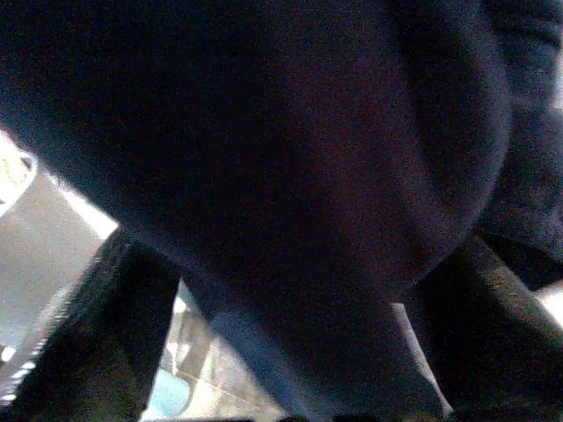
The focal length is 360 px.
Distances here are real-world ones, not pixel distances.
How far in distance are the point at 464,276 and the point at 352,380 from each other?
1.12 inches

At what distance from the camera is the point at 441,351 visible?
0.067m

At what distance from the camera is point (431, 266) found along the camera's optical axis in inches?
2.57

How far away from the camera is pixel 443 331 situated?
2.63 inches

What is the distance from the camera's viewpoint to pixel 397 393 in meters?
0.066

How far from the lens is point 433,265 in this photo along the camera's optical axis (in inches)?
2.57

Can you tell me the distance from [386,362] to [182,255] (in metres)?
0.042

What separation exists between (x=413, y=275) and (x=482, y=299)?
0.012 meters

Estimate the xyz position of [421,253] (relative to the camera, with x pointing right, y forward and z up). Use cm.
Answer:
(2.6, 6.5, -0.9)

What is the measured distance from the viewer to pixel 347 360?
65mm

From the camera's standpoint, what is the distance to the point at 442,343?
0.219ft

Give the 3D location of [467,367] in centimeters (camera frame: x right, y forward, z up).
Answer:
(3.3, 6.2, -2.9)

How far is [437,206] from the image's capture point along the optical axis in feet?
0.213

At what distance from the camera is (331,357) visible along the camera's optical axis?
0.213 ft

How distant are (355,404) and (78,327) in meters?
0.053

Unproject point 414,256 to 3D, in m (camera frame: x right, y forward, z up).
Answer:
(0.024, 0.065, -0.009)

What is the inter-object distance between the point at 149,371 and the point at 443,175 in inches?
2.69
